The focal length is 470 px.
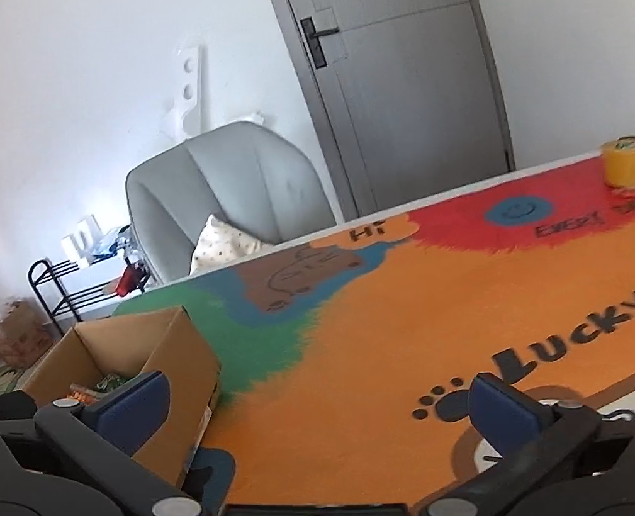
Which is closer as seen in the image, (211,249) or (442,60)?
(211,249)

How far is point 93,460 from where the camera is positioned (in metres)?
0.066

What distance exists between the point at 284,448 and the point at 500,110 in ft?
6.702

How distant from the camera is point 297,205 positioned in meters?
1.145

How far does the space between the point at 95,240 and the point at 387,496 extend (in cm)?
221.3

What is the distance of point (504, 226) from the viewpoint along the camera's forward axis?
0.572 m

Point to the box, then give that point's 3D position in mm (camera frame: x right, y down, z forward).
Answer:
(177, 350), at (-119, 78, 384)

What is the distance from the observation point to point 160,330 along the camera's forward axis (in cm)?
43.2

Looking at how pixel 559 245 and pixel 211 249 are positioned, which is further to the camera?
pixel 211 249

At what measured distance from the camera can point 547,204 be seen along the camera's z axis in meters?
0.580

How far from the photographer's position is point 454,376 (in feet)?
1.229

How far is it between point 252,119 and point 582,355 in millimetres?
1887

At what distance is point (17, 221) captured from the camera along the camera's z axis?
220.4 cm

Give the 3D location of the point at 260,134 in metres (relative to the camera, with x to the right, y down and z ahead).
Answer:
(-0.140, -0.305, 1.134)

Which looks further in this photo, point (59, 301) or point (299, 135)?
point (59, 301)

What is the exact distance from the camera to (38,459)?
7.5 cm

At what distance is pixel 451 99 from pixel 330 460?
197.3cm

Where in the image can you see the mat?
(396, 326)

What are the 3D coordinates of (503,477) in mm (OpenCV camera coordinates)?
(29, 34, 64)
